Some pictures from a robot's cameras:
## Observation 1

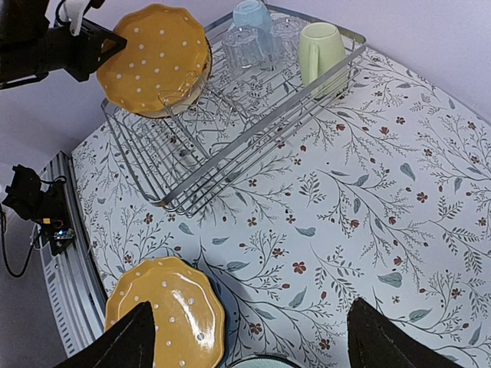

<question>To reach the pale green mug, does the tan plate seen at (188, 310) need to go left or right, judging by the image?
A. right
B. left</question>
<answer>A</answer>
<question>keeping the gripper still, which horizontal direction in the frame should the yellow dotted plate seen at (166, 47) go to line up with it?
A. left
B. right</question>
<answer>B</answer>
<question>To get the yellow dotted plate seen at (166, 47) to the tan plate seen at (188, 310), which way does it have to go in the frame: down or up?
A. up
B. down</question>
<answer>B</answer>
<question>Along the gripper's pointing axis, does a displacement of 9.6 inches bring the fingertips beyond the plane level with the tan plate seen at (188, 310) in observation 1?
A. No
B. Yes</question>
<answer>B</answer>
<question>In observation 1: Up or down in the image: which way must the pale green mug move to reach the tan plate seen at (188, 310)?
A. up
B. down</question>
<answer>B</answer>
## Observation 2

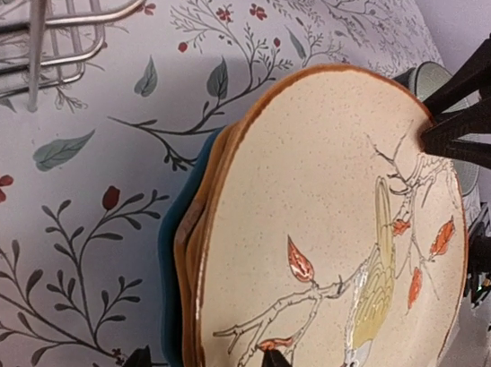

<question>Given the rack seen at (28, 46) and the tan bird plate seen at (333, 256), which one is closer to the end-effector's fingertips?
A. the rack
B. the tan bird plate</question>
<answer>B</answer>
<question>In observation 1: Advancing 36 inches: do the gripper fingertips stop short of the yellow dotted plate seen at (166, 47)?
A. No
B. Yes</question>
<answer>A</answer>
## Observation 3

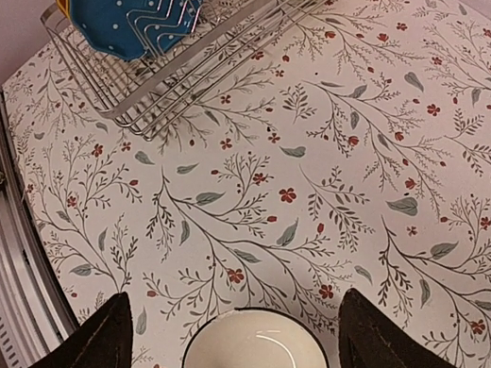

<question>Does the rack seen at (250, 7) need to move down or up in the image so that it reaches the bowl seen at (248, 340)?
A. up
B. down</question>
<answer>B</answer>
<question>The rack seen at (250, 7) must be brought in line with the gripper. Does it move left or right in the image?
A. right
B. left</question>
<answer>B</answer>
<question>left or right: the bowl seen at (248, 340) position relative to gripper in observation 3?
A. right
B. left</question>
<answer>A</answer>
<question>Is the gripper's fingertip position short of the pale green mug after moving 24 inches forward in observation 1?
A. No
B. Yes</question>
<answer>A</answer>
